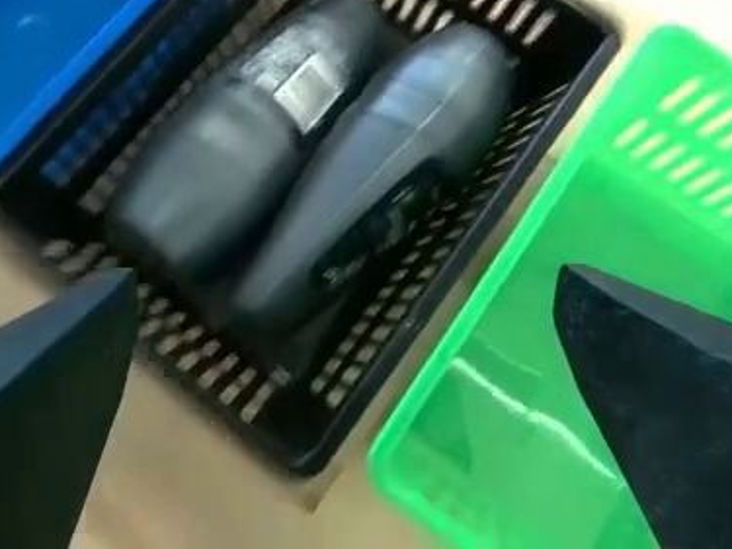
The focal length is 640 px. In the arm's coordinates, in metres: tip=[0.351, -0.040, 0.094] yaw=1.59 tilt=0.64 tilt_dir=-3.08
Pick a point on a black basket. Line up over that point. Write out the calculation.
Black basket: pixel (325, 430)
Spot straight below the gripper: (348, 334)
Offset right in the image: about -0.007 m
Offset up in the image: about -0.025 m
Image right, in the arm's axes = (cos(yaw), sin(yaw)) = (cos(1.59), sin(1.59)) = (-0.019, 1.000)
Image up, in the arm's axes = (-sin(yaw), cos(yaw)) = (-1.000, -0.019)
Move = offset right * image right + offset up * image up = -0.007 * (-0.019, 1.000) + (-0.025) * (-1.000, -0.019) = (0.025, -0.007) m
Goal = tip + move = (0.351, -0.040) + (0.025, -0.007) = (0.376, -0.047) m
Distance to move = sqrt(0.025^2 + (-0.007)^2) = 0.026 m
Lined up already (within 0.02 m)? 0.026 >= 0.02, so no
